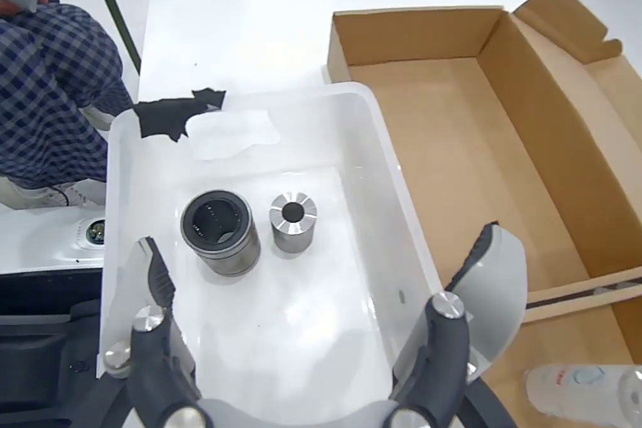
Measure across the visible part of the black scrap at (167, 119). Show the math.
Real size ≈ 6.3 cm
Edges: (139, 125), (220, 109)
Size in the image = √((220 - 139)² + (125 - 109)²) = 83 px
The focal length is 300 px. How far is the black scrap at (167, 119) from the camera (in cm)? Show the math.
Distance from the camera = focal length · real size / size in the image = 300 · 6.3 / 83 = 22.8 cm
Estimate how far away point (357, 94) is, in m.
0.228
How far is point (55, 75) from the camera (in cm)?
49.3
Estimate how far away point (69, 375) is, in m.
0.497
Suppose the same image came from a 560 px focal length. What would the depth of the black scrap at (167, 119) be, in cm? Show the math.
Distance from the camera = focal length · real size / size in the image = 560 · 6.3 / 83 = 42.5 cm
